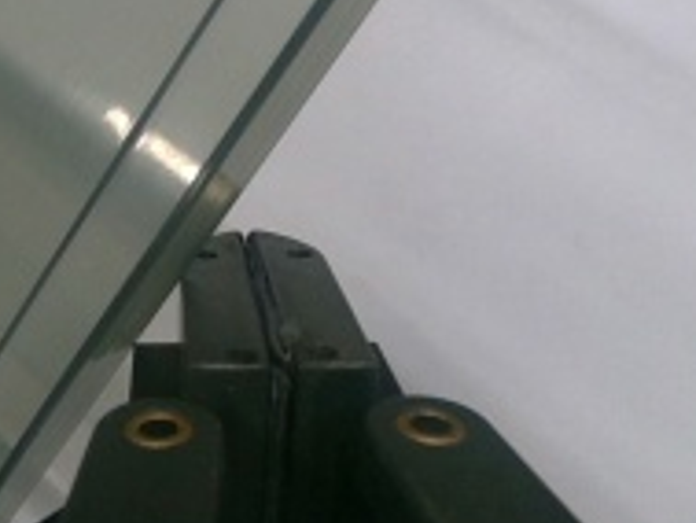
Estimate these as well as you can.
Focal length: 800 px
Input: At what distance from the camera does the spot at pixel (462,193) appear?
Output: 160 mm
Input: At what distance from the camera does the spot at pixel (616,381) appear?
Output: 151 mm
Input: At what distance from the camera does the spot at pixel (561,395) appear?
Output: 148 mm
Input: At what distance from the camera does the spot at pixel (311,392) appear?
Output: 76 mm
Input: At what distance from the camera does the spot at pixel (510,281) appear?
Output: 155 mm
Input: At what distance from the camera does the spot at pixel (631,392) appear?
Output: 150 mm
